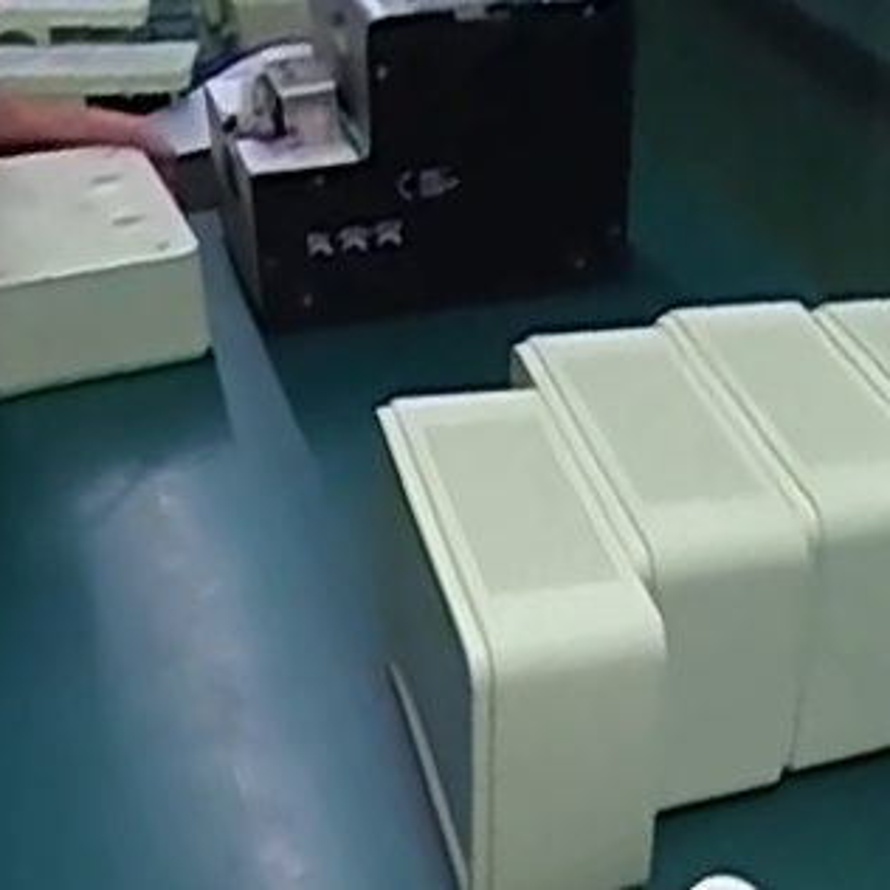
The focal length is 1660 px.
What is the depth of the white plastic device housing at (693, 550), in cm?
53.4
